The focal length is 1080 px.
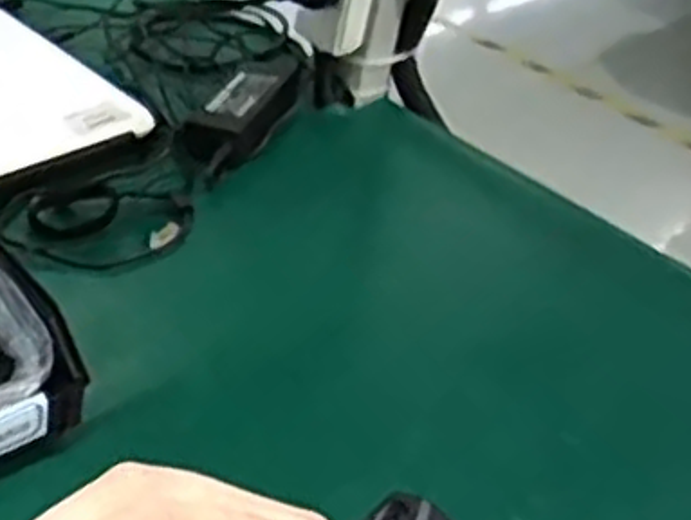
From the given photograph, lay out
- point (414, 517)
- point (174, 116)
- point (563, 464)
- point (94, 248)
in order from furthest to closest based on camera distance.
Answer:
point (174, 116) > point (94, 248) > point (563, 464) > point (414, 517)

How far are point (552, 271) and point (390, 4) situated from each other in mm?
258

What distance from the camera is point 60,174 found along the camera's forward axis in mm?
742

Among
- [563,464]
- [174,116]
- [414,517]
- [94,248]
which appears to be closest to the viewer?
[414,517]

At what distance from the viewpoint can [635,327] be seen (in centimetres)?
72.2

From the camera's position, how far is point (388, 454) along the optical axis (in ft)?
2.084

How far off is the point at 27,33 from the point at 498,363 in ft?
1.560

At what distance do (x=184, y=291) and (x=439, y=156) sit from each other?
26.9 centimetres

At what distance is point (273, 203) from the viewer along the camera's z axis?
0.785 m

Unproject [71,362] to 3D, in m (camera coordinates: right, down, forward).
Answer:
(-0.142, 0.053, 0.554)

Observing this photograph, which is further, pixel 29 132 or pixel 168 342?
pixel 29 132

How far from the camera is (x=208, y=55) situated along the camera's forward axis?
916 mm

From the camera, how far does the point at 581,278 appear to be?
2.484ft

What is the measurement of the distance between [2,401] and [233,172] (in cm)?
31.3

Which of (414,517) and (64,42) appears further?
(64,42)

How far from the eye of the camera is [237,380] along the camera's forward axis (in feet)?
2.179

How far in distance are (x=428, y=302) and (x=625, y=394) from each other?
128mm

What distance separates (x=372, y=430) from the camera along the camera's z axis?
25.48 inches

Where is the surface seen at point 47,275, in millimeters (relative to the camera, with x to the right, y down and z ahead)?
(-192, 11, 686)

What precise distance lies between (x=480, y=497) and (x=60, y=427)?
0.228 metres

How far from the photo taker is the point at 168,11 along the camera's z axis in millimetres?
968

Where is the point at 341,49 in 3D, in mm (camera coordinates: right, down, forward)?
(-3, -169, 873)
